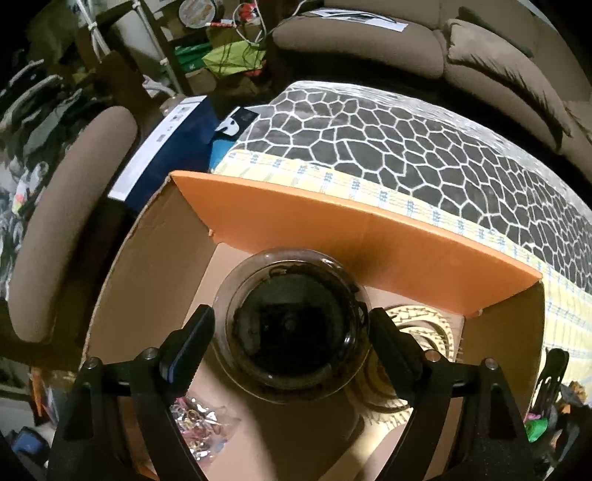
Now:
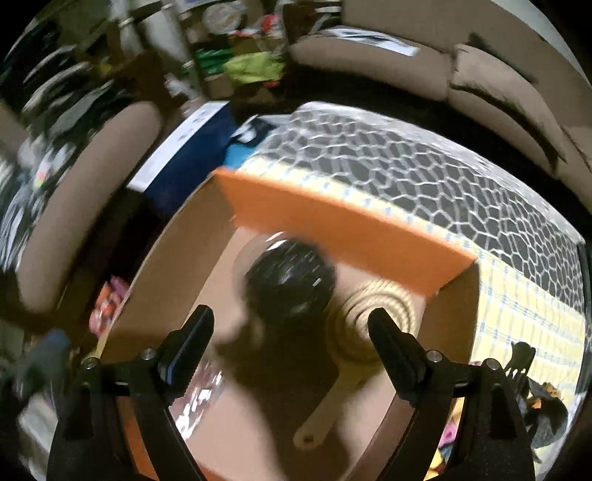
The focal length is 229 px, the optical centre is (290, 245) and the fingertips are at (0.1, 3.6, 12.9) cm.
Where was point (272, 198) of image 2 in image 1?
[256, 201]
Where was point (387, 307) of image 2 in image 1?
[421, 335]
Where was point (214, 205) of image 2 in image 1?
[182, 218]
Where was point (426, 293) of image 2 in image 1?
[466, 310]
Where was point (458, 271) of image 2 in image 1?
[516, 289]
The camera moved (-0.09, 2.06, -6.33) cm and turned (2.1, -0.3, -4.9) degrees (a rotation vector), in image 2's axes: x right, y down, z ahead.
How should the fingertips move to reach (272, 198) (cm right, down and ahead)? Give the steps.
Same point in image 1: (256, 201)
Lens distortion: small
Corrected for the turn = (256, 201) rotated by (-2.1, 0.3, 4.9) degrees = (261, 207)
Disparity in x = 261 - 272 = -11 px
Pixels from centre = 261 - 290 = -29 px
Depth = (focal length × move right - pixels from centre × move ahead) / disparity = (229 × (-0.09) - (-29) × (-6.33)) / (-11) = (-20.61 - 183.57) / (-11) = -204.18 / (-11) = 18.6 cm
Right of the camera = (x - centre x) × depth / focal length = (272 - 290) × 18.6 / 229 = -1.5 cm
Down from the camera = (y - centre y) × depth / focal length = (198 - 245) × 18.6 / 229 = -3.8 cm
Offset = (right, down, depth) - fingertips = (-1.5, -3.8, 18.6) - (0.1, 3.6, 12.9) = (-1.6, -7.4, 5.7) cm
Would closing now pinch that exact spot? no
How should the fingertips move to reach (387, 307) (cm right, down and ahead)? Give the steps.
Same point in image 1: (421, 335)
Lens distortion: too large to triangulate
Depth by eye ≈ 19.2 cm
Right of the camera ≈ 8.9 cm
Down from the camera ≈ 5.7 cm
Offset = (right, down, depth) - fingertips = (8.9, 5.7, 19.2) - (0.1, 3.6, 12.9) = (8.8, 2.1, 6.3) cm
Would closing now pinch that exact spot? no
